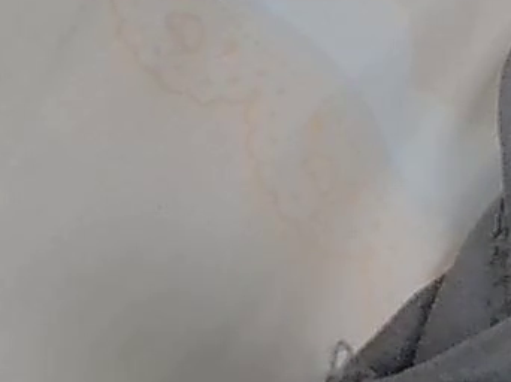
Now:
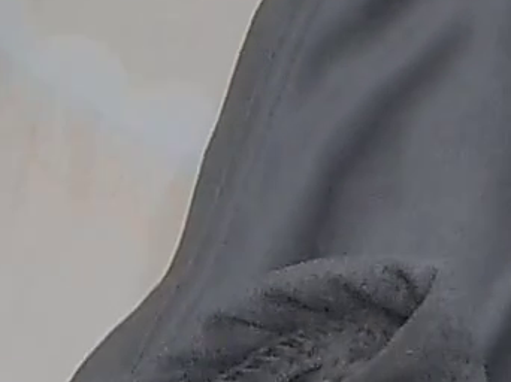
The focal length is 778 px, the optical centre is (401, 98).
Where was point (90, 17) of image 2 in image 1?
out of view
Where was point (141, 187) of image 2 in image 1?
[260, 104]
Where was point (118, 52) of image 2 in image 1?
out of view
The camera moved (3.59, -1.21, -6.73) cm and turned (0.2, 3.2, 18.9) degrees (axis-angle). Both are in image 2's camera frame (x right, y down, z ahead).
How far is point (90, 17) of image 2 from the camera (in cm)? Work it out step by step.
Same point in image 1: out of view, so can't triangulate
Estimated depth ≈ 19.2 cm
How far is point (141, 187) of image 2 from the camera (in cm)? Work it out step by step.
Same point in image 1: (260, 104)
Lens distortion: too large to triangulate
Estimated depth ≈ 17.5 cm
